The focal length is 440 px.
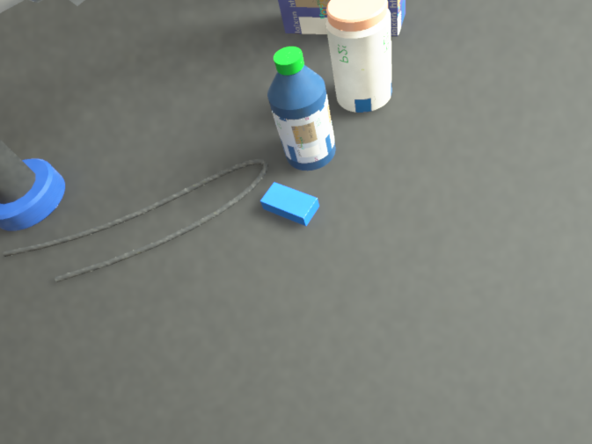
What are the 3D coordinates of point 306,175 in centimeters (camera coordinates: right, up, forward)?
(1.3, 5.9, 55.0)

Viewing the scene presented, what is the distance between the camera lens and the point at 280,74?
1.520ft

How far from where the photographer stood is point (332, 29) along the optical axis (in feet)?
1.660

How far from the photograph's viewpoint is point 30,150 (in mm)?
686

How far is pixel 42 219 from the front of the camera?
23.20 inches

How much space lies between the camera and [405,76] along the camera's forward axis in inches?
24.28

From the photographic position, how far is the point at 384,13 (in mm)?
490

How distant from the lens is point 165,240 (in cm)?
52.8

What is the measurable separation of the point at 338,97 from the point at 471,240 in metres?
0.263

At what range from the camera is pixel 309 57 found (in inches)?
26.91

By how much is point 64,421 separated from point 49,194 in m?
0.294

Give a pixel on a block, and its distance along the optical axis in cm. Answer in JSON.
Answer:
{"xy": [289, 203], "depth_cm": 50.9}

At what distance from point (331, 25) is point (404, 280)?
0.303m

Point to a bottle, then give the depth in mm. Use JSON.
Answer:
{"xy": [301, 112], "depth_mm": 474}

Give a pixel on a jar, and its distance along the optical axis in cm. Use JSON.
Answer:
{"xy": [360, 48], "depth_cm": 50.5}

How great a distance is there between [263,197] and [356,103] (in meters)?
0.181

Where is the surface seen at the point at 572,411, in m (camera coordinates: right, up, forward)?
(0.222, -0.152, 0.358)
